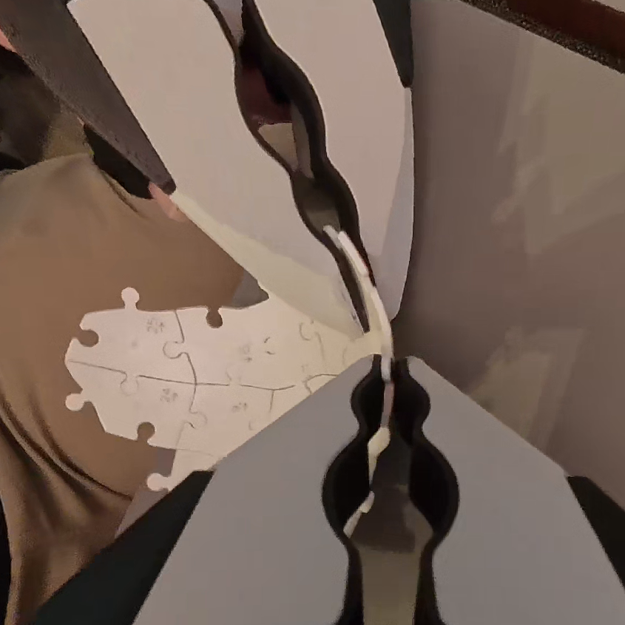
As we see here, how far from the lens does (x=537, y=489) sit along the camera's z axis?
3.37 inches

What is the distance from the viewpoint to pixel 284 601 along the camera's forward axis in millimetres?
69

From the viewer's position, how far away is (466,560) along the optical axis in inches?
2.88

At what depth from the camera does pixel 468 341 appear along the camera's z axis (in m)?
0.159

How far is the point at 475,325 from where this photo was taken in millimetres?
158

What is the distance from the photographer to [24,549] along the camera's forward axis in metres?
0.367

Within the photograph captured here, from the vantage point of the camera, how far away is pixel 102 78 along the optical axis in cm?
14.5

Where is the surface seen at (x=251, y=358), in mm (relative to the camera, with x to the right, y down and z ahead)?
(-17, 17, 188)

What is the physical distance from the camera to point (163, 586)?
0.073m

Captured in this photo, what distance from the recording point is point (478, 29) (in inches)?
6.81
